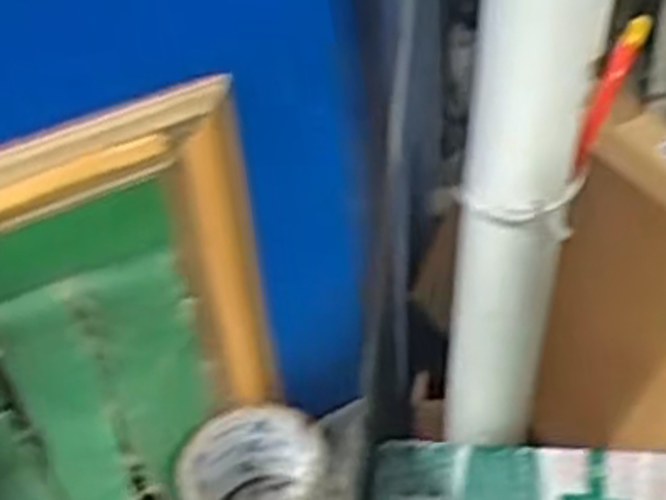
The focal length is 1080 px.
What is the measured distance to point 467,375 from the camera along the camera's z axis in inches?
30.70

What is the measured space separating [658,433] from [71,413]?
0.460 m

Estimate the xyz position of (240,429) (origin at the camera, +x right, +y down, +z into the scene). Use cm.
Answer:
(-5.7, 11.1, 66.4)

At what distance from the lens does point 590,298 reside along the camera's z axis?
2.916 ft

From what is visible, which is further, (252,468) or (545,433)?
(545,433)

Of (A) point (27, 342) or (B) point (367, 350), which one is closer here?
(A) point (27, 342)

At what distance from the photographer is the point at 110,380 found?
23.76 inches

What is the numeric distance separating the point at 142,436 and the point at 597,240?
429mm

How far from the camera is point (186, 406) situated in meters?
0.646

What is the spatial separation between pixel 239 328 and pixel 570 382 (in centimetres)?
38.9

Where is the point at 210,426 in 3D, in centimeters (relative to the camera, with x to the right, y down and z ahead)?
(-7.5, 10.8, 65.6)

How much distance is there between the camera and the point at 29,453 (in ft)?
2.016

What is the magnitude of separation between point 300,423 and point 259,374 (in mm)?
45

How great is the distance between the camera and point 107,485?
629mm

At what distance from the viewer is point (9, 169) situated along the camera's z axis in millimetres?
502

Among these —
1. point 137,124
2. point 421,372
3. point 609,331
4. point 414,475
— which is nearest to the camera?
point 137,124

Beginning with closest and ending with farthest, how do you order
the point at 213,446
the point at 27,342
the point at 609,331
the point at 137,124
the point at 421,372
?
the point at 137,124, the point at 27,342, the point at 213,446, the point at 609,331, the point at 421,372

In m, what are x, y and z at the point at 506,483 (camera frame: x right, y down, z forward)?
(0.125, 0.168, 0.764)

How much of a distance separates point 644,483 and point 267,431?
0.286 meters

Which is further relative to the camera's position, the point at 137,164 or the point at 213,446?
the point at 213,446

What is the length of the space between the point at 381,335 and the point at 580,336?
0.326 m

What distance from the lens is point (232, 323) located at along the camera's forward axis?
0.642 m

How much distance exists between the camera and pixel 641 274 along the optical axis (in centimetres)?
88.3
